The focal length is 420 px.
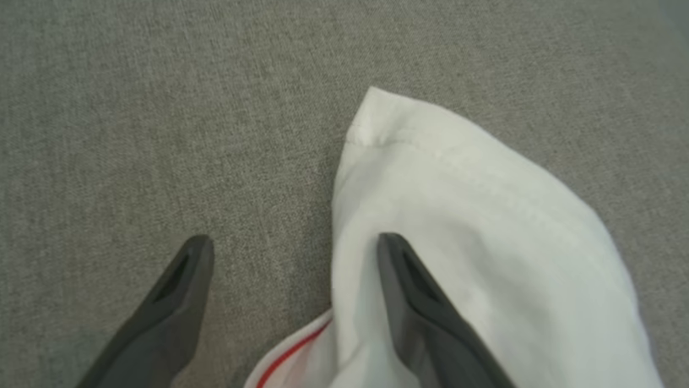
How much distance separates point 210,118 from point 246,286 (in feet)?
0.19

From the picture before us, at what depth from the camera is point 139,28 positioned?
5.72 inches

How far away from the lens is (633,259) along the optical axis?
6.85 inches

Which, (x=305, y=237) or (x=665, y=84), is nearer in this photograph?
(x=305, y=237)

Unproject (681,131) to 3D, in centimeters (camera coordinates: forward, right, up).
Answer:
(22.6, 16.3, 3.0)

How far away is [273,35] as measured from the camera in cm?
16.0

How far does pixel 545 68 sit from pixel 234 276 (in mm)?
167

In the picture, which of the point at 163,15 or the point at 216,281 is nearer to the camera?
the point at 216,281

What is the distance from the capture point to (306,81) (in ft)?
0.51

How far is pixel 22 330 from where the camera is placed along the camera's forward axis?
0.10 metres

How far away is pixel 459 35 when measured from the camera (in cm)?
19.3

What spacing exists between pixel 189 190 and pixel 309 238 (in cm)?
4.1

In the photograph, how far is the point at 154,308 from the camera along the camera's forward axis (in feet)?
0.24

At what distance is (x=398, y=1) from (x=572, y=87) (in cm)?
8.8

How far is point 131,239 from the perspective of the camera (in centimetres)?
11.7

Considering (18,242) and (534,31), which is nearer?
(18,242)

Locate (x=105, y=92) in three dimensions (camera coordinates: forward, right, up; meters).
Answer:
(0.133, -0.081, 0.035)

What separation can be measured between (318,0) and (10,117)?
12.4 cm

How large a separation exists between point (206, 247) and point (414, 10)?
14.6 cm

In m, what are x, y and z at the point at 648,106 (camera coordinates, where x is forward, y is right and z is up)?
(0.222, 0.144, 0.041)

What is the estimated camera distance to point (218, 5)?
15.9 cm

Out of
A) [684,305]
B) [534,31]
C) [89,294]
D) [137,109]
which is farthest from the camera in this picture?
[534,31]

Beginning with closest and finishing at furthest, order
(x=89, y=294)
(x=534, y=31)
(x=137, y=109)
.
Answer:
(x=89, y=294) → (x=137, y=109) → (x=534, y=31)
